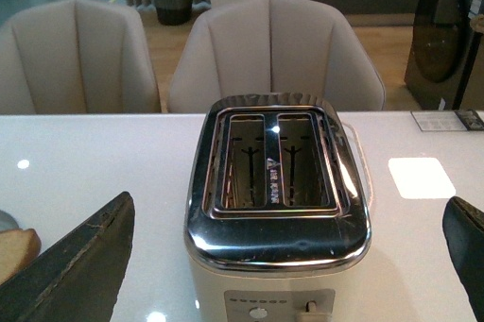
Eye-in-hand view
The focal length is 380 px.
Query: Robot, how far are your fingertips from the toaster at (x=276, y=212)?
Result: Close to 206 mm.
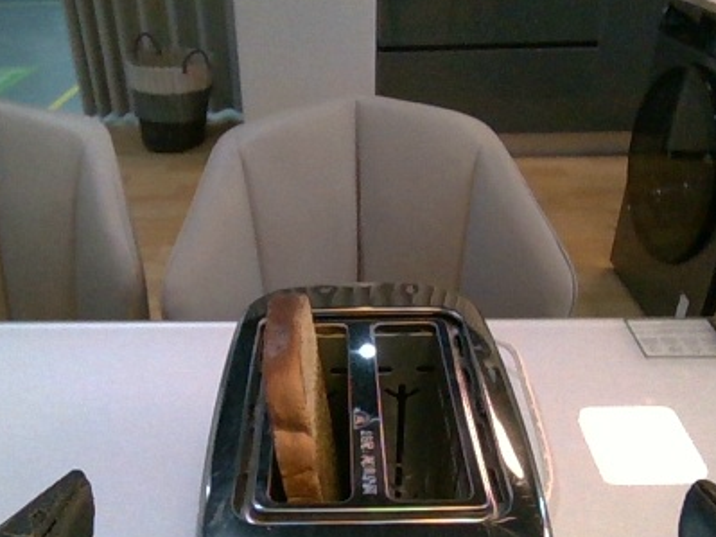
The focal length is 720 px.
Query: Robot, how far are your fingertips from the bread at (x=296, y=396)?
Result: Close to 224 mm.
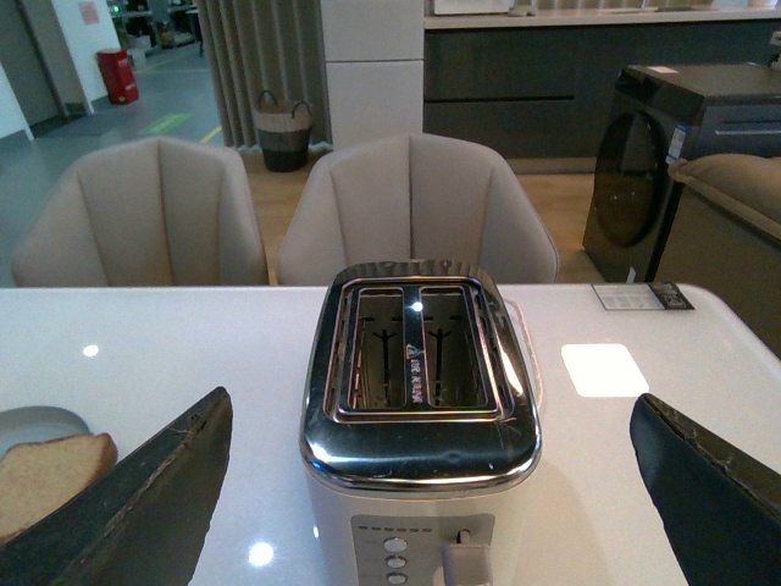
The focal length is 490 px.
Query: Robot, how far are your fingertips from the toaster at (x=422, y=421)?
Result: Close to 202 mm.
